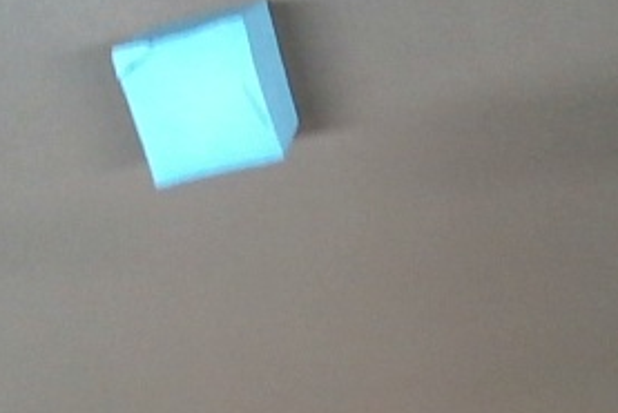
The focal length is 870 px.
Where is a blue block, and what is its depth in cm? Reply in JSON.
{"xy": [206, 83], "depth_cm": 36.0}
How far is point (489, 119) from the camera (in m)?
0.42
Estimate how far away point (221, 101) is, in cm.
36.3
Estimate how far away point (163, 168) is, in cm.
37.6
